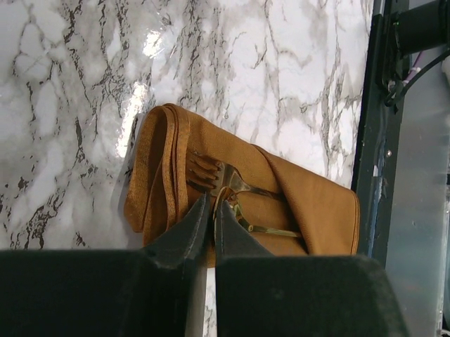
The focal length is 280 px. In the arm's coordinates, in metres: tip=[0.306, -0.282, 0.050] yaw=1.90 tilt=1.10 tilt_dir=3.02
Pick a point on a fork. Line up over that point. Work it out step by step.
Fork: pixel (208, 175)
Spot straight below the gripper: (183, 203)
Offset right in the image ≈ 0.009 m
Offset up in the image ≈ 0.017 m
Image right, in the arm's axes = (cos(yaw), sin(yaw)) = (cos(1.90), sin(1.90)) = (-0.323, 0.946)
Image up, in the arm's axes = (-sin(yaw), cos(yaw)) = (-0.946, -0.323)
Move = offset right · image right + offset up · image up = 0.009 · (-0.323, 0.946) + 0.017 · (-0.946, -0.323) = (-0.019, 0.003) m
Target = tip + move = (0.306, -0.282) + (-0.019, 0.003) = (0.287, -0.279) m
Distance to move = √((-0.019)² + 0.003²) = 0.019 m
Lined up already (within 0.02 m)? 0.019 < 0.02, so yes
